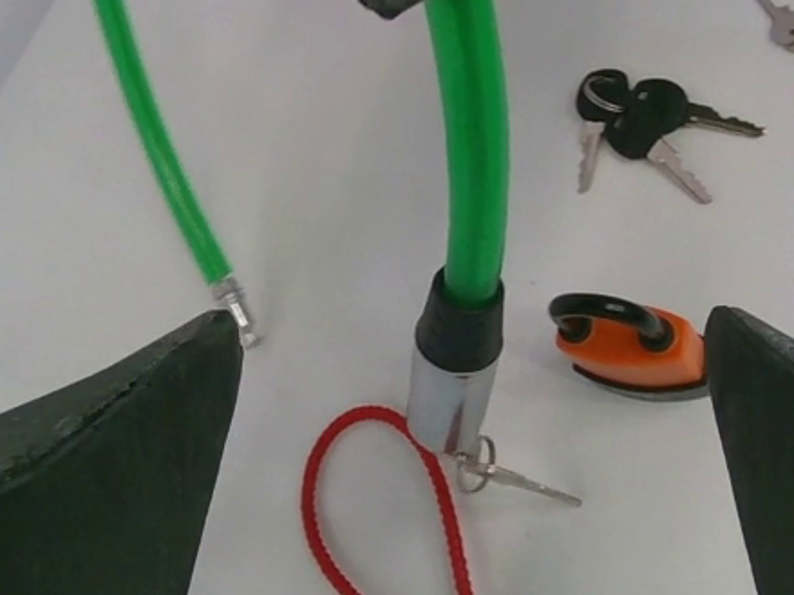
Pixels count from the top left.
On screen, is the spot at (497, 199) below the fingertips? no
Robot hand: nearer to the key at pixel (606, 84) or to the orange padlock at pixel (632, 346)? orange padlock
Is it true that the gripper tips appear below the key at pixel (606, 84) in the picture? yes
